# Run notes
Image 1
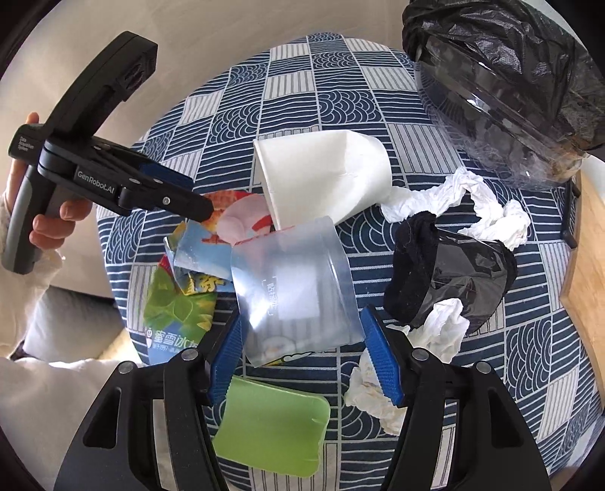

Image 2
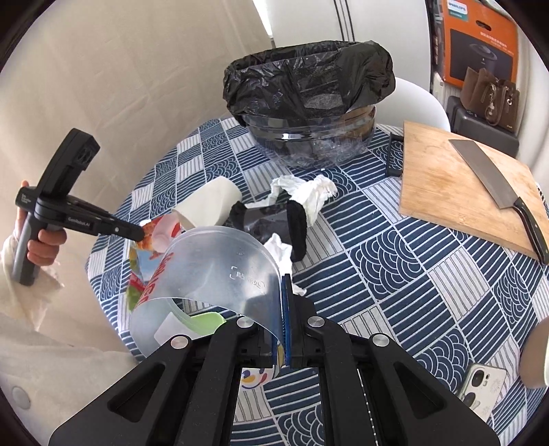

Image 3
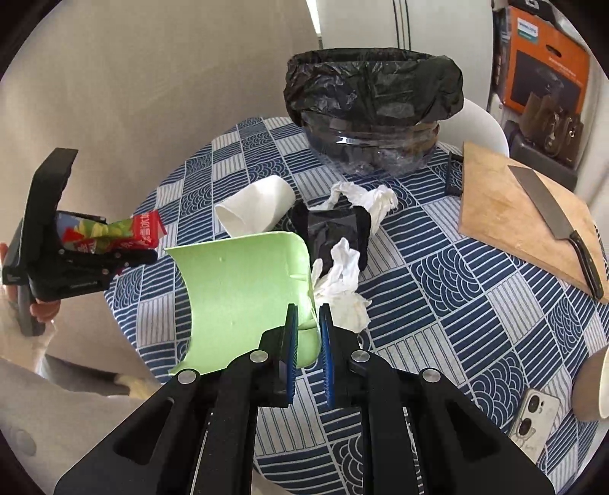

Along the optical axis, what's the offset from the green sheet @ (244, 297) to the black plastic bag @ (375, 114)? 3.8 inches
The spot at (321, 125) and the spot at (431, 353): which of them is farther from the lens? the spot at (321, 125)
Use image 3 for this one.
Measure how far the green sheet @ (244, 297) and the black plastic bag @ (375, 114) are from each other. 9.4 inches
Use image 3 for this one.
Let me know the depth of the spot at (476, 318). 7.7 inches
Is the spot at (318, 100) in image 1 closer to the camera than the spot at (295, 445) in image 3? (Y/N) N
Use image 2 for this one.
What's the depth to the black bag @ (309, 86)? 7.8 inches
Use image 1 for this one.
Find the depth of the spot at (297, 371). 6.2 inches
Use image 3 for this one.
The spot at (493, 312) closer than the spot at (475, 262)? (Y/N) Y
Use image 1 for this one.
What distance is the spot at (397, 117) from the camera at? 8.6 inches
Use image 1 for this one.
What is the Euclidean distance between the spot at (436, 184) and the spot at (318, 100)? 7.0 inches
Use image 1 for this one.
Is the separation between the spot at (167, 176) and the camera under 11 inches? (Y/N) Y
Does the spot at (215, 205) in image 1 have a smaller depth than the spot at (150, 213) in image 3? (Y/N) Y
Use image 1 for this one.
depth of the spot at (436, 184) 7.2 inches
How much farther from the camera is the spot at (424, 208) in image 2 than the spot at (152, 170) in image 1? 1.9 inches
